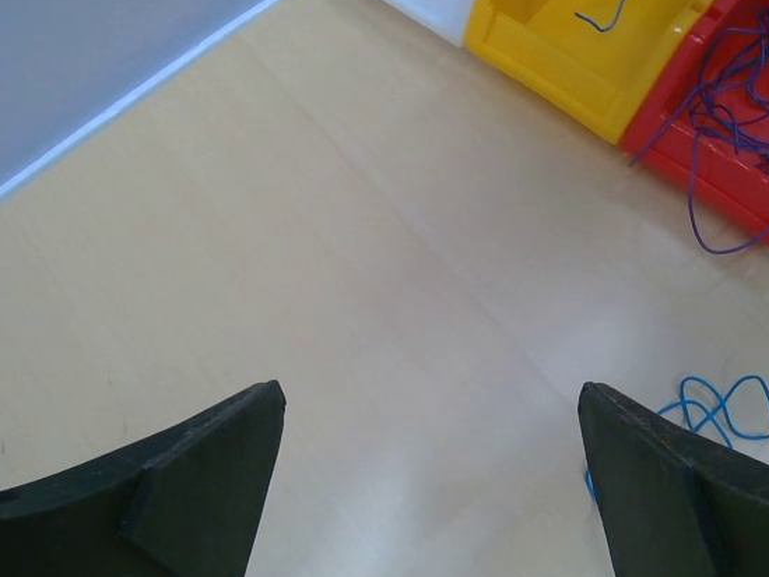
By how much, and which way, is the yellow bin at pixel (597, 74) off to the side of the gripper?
right 88 millimeters

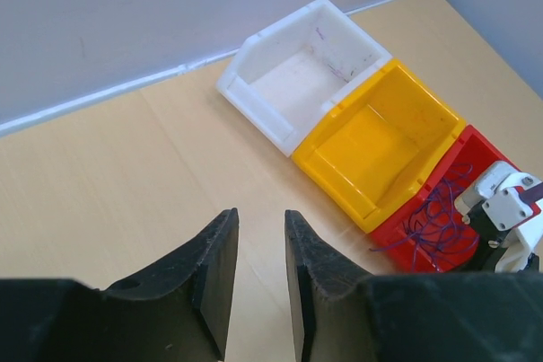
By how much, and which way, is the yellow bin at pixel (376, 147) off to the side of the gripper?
right 138 millimeters

